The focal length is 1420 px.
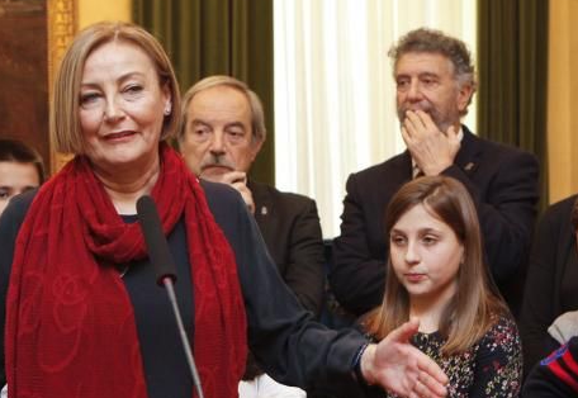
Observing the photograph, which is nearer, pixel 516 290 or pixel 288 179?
pixel 516 290

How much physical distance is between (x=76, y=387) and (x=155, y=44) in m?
0.58

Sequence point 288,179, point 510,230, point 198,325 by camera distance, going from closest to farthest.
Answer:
1. point 198,325
2. point 510,230
3. point 288,179

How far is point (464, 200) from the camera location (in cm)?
335

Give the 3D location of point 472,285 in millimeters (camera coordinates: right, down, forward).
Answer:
(420, 200, 3291)

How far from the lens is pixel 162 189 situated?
2.40 metres

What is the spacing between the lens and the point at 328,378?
2.26 m

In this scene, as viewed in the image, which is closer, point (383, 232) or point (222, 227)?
point (222, 227)

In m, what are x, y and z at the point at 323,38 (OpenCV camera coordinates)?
(0.20, -0.92, 8.29)

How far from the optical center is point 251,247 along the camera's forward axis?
251 centimetres

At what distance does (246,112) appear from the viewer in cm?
416

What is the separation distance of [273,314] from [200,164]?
5.57ft

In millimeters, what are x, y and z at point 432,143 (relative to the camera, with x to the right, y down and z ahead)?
(412, -157, 4128)

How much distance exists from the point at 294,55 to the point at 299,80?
15 cm

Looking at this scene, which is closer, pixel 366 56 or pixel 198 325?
pixel 198 325

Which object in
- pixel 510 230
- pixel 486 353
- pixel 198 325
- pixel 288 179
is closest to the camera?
pixel 198 325

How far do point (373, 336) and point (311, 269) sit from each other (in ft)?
2.36

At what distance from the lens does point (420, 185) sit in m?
3.42

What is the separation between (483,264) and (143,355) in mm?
1273

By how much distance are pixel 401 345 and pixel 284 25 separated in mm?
6276

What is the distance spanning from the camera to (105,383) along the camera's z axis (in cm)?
228

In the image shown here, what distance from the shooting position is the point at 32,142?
303 inches

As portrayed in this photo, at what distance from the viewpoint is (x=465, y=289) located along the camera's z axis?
10.8ft
